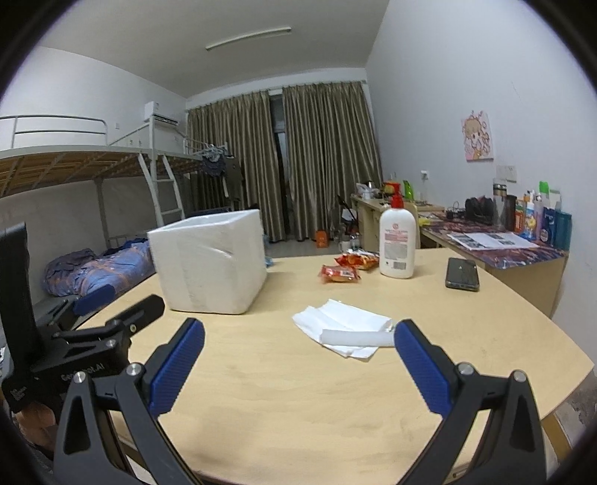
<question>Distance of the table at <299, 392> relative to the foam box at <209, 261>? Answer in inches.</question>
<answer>9in</answer>
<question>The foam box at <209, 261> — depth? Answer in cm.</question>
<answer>33cm</answer>
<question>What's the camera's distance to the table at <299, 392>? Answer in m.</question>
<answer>0.20m</answer>
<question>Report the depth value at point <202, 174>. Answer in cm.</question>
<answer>349cm</answer>
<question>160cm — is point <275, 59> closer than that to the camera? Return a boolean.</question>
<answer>false</answer>
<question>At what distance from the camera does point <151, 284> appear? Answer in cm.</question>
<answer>51cm</answer>
